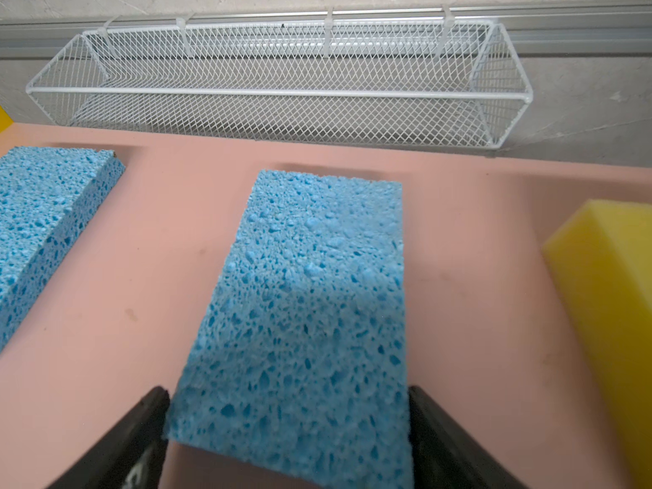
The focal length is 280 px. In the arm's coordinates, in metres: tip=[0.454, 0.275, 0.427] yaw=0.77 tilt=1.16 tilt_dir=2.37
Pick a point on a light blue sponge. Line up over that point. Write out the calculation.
Light blue sponge: at (291, 397)
Going straight down, the gripper lands at: (282, 398)
Error right in the picture ≈ 0.004 m
Error up in the picture ≈ -0.002 m
Picture right, in the arm's axes = (cos(yaw), sin(yaw)) = (cos(0.77), sin(0.77)) = (0.718, 0.696)
Picture up, in the arm's axes = (-sin(yaw), cos(yaw)) = (-0.696, 0.718)
Move = error right × picture right + error up × picture up = 0.004 × (0.718, 0.696) + (-0.002) × (-0.696, 0.718) = (0.004, 0.001) m
Goal = tip + move = (0.454, 0.275) + (0.004, 0.001) = (0.458, 0.276) m
Distance to move = √(0.004² + 0.001²) = 0.004 m
Already lined up (within 0.02 m)? 0.004 < 0.02, so yes
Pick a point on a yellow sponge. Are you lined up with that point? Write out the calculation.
Yellow sponge: at (620, 313)
Going straight down, the gripper lands at: (282, 398)
Error right in the picture ≈ 0.113 m
Error up in the picture ≈ 0.019 m
Picture right, in the arm's axes = (cos(yaw), sin(yaw)) = (cos(0.77), sin(0.77)) = (0.718, 0.696)
Picture up, in the arm's axes = (-sin(yaw), cos(yaw)) = (-0.696, 0.718)
Move = error right × picture right + error up × picture up = 0.113 × (0.718, 0.696) + 0.019 × (-0.696, 0.718) = (0.068, 0.092) m
Goal = tip + move = (0.454, 0.275) + (0.068, 0.092) = (0.522, 0.367) m
Distance to move = √(0.068² + 0.092²) = 0.114 m
Lined up (within 0.02 m)? 0.114 ≥ 0.02, so no
